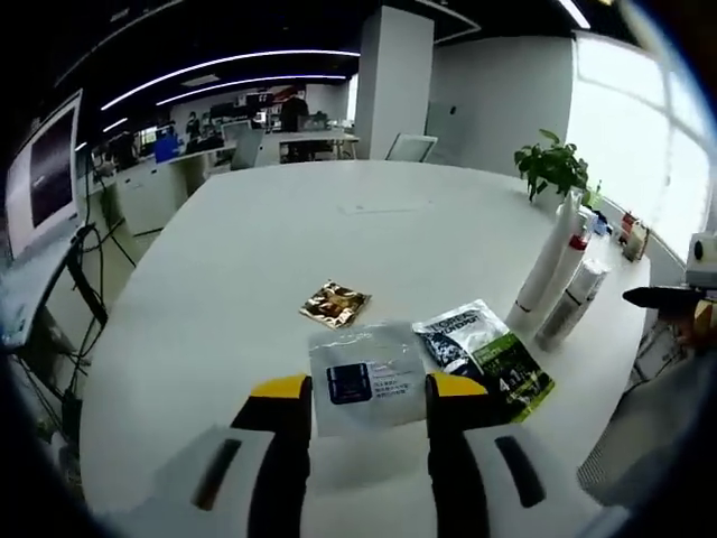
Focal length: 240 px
In this image, the depth of point (336, 359) is roughly 13 cm.
Of point (206, 231) and point (371, 96), nearest the camera position is point (206, 231).
From the viewpoint of this photo, point (197, 181) is 202 cm away.
distance from point (456, 184) to point (206, 231) is roughly 83 cm
The additional distance from the camera to point (456, 184), beyond point (374, 313), is 55 cm.
The actual distance between point (374, 313) and point (336, 359) is close to 14 cm.
